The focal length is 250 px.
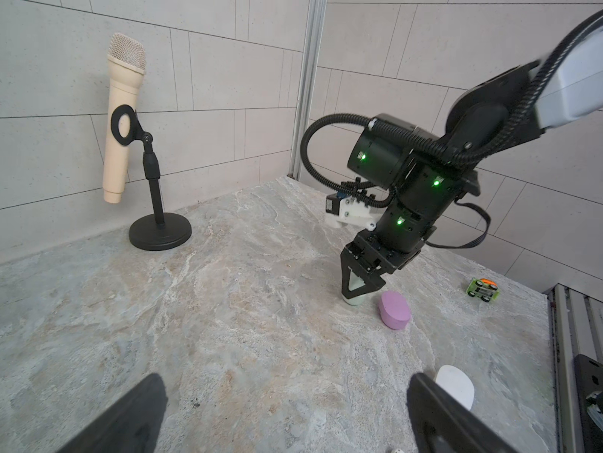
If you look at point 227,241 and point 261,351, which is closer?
point 261,351

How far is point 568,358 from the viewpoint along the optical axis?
402mm

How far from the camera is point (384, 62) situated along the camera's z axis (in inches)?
25.84

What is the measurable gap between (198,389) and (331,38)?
80.6 centimetres

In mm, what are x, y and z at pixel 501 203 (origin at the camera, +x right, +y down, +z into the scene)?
(443, -45, 596)

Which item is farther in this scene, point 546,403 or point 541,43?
point 541,43

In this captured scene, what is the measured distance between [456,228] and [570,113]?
47.8 centimetres

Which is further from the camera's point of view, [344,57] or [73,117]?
[344,57]

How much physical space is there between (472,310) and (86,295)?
2.088 feet

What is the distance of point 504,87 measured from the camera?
234mm

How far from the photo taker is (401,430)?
0.280 m

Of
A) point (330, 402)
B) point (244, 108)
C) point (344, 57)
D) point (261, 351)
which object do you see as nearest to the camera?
point (330, 402)

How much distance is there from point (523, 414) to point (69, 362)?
1.831ft

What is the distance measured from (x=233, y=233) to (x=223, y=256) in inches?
3.19

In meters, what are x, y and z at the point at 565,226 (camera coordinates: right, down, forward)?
(0.527, 0.001, 0.544)

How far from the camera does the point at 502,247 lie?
61.8cm

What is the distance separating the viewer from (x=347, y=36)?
0.690 metres

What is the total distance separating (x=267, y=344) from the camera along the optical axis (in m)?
0.338

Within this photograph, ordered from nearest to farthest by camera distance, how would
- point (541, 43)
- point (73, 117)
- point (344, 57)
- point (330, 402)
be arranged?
1. point (330, 402)
2. point (73, 117)
3. point (541, 43)
4. point (344, 57)

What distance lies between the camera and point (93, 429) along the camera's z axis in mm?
57

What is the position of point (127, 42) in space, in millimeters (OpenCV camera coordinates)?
(-239, -234, 343)

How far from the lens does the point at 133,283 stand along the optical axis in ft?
1.262

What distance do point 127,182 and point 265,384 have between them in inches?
18.31
